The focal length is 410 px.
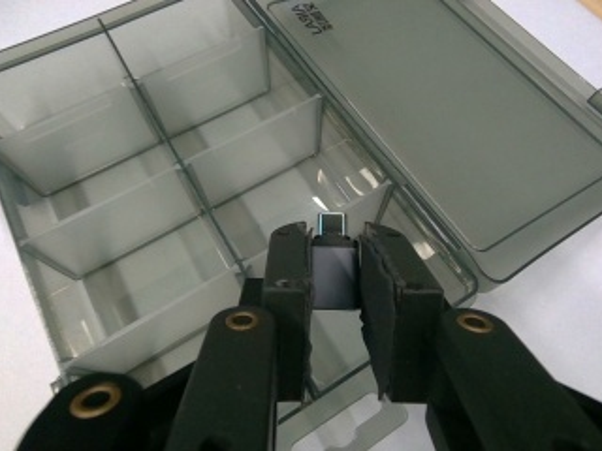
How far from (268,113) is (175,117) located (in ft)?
0.156

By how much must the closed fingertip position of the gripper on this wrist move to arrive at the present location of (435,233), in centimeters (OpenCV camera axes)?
(4.2, -0.3, 3.7)

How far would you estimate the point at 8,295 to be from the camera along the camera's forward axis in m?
0.177

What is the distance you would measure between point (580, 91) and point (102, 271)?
0.258m

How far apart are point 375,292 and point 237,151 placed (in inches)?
4.14

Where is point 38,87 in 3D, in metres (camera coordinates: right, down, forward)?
(-0.122, -0.064, 0.186)

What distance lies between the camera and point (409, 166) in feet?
0.659

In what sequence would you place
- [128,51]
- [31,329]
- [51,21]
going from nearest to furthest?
[31,329], [128,51], [51,21]

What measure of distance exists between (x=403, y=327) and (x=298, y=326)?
1.8cm

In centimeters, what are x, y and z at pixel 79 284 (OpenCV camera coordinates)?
(-9.8, 2.6, 17.8)

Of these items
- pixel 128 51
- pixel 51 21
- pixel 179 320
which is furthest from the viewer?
pixel 51 21

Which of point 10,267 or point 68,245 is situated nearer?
point 68,245

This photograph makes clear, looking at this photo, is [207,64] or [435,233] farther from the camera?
[207,64]

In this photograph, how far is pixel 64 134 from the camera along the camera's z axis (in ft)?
0.565

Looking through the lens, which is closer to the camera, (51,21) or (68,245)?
(68,245)

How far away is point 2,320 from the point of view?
17.2cm

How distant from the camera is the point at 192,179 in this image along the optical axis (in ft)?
0.516

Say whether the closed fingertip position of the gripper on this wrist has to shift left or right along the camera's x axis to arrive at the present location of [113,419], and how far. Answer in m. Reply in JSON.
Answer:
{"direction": "left", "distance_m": 0.030}

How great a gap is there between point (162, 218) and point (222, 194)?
29 millimetres

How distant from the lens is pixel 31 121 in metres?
0.194

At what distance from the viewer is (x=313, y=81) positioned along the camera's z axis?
174 millimetres

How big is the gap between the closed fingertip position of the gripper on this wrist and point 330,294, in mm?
23

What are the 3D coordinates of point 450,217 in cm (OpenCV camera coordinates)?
(6.8, -0.4, 18.8)

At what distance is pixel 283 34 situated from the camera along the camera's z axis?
7.41 inches

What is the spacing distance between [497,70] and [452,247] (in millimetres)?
136

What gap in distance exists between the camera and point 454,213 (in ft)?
0.621

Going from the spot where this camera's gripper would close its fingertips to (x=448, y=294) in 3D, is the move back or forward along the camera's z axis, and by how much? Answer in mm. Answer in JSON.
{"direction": "forward", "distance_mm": 31}
